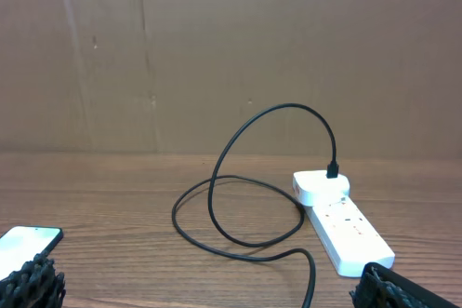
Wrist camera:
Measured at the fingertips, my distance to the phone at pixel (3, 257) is 36.8 centimeters.
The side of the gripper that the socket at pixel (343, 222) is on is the right.
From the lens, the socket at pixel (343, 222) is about 37.2 centimeters away.
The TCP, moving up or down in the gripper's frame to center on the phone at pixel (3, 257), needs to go 17.5 centimeters down.
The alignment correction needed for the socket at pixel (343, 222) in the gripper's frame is 15.9 centimeters to the right and 14.7 centimeters down.
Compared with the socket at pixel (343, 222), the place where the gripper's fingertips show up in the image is lower.
